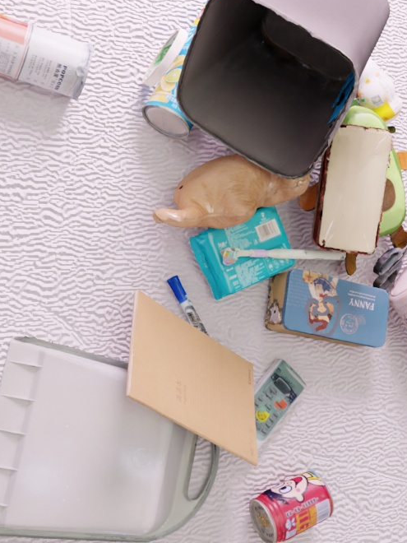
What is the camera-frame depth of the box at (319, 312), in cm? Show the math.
Edge pixels: (268, 296), (388, 318)
Actual span parallel to the image plane: about 17.0 cm
Apparent span = sqrt((388 - 268)^2 + (318 - 296)^2) = 122 px
Focal length: about 750 px
Distance from the camera = focal length * actual span / apparent span = 750 * 17.0 / 122 = 104.5 cm
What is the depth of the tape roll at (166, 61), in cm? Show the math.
Edge pixels: (184, 29), (147, 86)
Actual span parallel to the image plane: about 8.8 cm
Apparent span = sqrt((184 - 147)^2 + (86 - 29)^2) = 68 px
Distance from the camera = focal length * actual span / apparent span = 750 * 8.8 / 68 = 97.1 cm
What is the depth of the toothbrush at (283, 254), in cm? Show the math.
Edge pixels: (221, 256), (345, 256)
Actual span parallel to the image plane: about 16.4 cm
Apparent span = 345 - 221 = 124 px
Distance from the camera = focal length * actual span / apparent span = 750 * 16.4 / 124 = 99.2 cm
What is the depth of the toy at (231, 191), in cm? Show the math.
Edge pixels: (153, 216), (309, 176)
Actual span parallel to the image plane: about 20.6 cm
Apparent span = sqrt((309 - 153)^2 + (216 - 176)^2) = 161 px
Distance from the camera = focal length * actual span / apparent span = 750 * 20.6 / 161 = 96.0 cm
